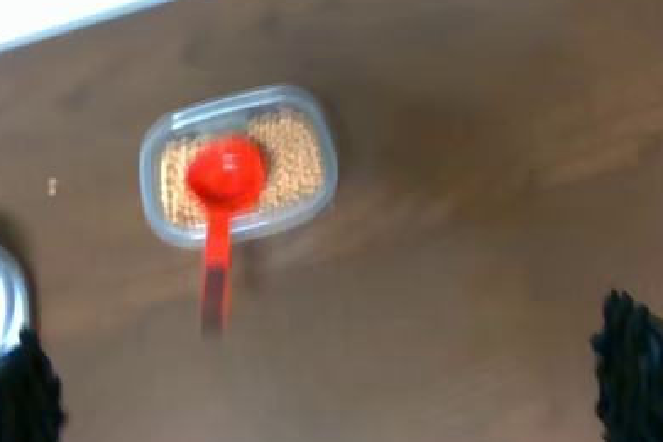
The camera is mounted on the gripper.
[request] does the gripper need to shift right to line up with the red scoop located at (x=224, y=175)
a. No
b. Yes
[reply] a
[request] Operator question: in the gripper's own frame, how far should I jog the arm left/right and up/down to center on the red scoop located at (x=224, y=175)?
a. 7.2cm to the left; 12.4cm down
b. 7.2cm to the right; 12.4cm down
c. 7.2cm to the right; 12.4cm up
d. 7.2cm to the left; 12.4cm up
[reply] a
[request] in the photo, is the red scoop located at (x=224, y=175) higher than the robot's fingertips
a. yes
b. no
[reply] a
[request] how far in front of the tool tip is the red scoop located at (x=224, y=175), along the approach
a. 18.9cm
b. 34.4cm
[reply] b
